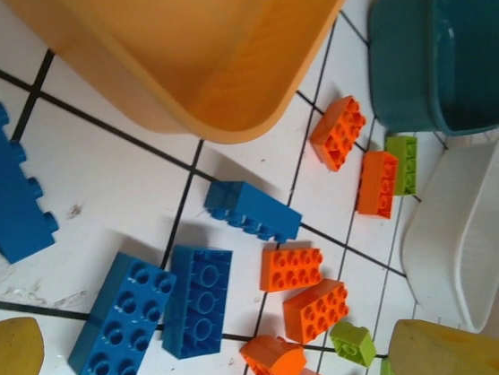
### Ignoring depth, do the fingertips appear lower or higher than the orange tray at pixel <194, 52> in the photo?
The fingertips are lower in the photo.

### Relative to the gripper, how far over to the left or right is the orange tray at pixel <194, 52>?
Looks like 0.5 in left.

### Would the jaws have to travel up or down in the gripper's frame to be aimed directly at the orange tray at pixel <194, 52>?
You'd move up.

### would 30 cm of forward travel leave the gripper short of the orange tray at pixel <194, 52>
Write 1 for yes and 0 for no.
0

